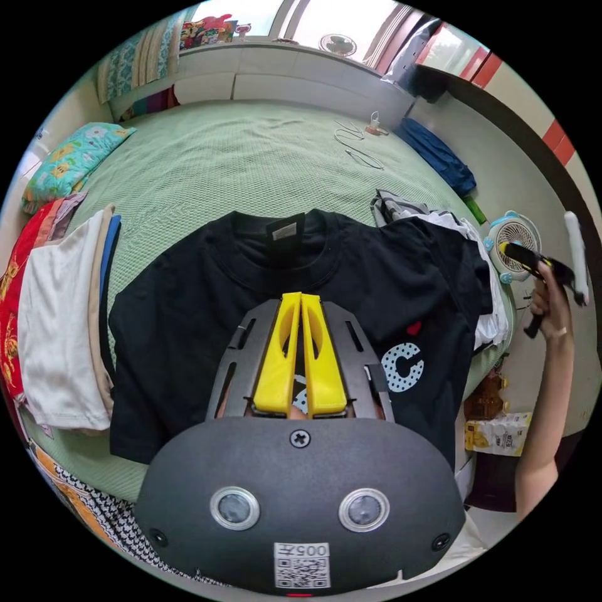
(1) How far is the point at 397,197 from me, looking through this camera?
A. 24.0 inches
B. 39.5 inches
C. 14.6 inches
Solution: C
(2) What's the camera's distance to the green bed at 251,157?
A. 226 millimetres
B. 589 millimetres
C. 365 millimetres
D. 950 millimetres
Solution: C
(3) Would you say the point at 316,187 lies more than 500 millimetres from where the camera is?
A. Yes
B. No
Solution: B
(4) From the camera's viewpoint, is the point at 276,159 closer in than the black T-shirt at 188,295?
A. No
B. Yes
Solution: A
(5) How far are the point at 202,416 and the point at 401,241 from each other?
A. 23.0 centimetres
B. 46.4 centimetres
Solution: B
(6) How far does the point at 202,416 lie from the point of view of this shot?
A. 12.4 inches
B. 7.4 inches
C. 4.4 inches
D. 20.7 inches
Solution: B
